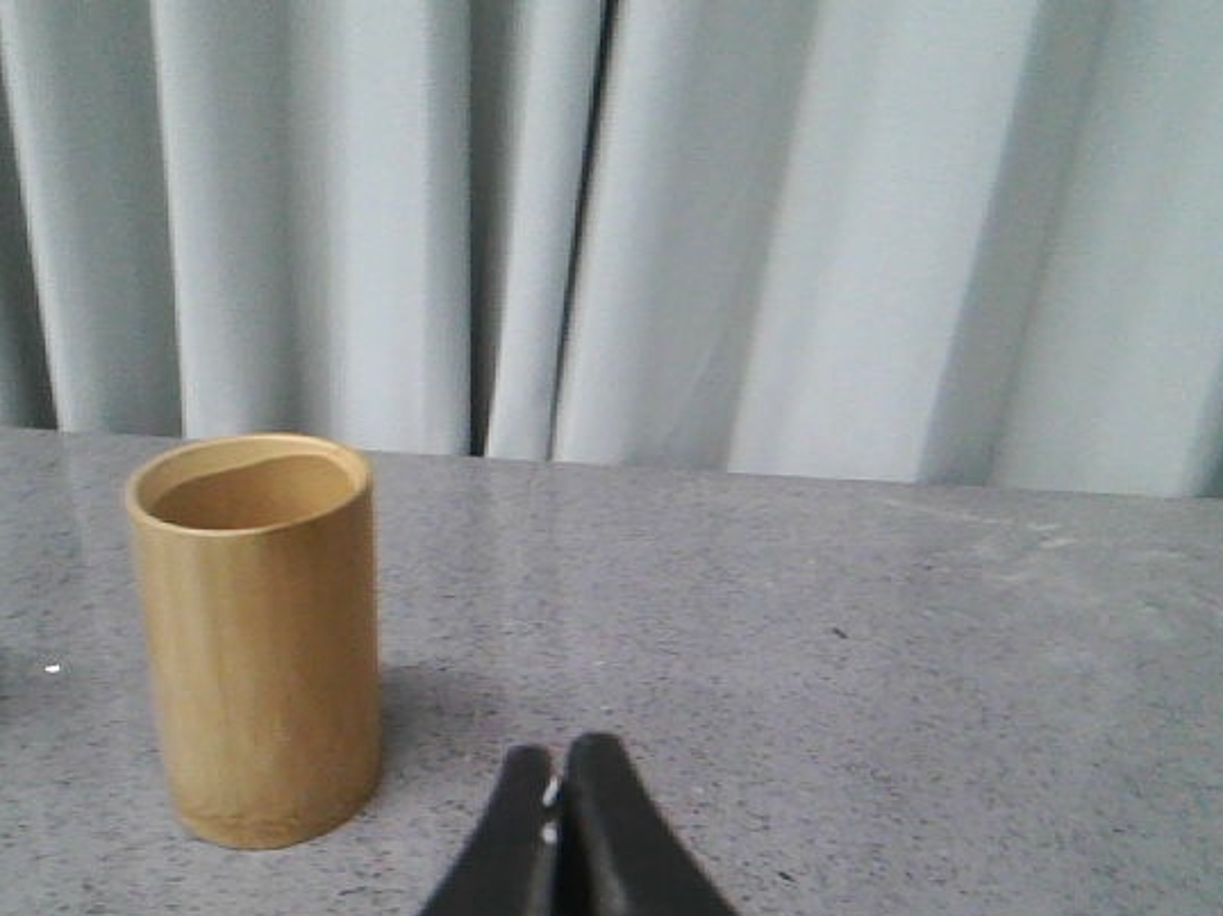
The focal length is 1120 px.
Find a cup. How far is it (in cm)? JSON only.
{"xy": [248, 533], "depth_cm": 34.2}
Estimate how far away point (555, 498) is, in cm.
66.9
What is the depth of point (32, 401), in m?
0.760
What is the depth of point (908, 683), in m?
0.510
